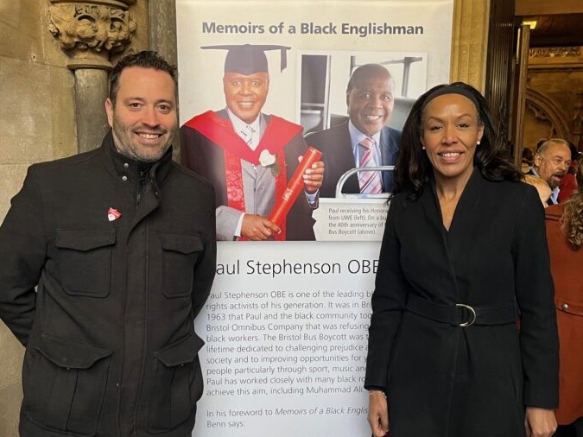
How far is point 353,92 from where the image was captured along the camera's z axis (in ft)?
6.66

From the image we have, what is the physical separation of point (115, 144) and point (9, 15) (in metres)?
0.91

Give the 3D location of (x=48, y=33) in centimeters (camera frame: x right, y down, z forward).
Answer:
(-85, -64, 233)

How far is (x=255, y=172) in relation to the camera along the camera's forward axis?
204cm

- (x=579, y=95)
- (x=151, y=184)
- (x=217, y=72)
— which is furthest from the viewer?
(x=579, y=95)

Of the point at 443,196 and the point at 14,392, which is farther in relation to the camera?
the point at 14,392

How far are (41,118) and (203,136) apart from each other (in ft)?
2.17

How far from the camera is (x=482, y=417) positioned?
1.65m

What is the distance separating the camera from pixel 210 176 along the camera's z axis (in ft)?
6.74

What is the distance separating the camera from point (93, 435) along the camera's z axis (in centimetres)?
147

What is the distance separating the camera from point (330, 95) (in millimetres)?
2033

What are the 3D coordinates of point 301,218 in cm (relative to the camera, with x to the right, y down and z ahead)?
(3, 0, 205)

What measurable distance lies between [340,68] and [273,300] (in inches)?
29.3

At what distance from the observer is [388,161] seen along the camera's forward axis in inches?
80.5

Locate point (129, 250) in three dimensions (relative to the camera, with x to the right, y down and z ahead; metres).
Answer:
(-0.37, 0.07, 1.51)

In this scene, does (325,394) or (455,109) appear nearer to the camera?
(455,109)

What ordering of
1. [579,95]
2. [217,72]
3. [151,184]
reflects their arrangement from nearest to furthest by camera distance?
[151,184] → [217,72] → [579,95]

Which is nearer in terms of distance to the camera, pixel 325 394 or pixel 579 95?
pixel 325 394

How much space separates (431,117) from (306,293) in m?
0.69

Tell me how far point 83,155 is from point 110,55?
1018 mm

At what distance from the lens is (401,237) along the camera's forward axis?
179cm

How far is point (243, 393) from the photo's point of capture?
2.08m

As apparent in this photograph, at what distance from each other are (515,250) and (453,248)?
5.9 inches
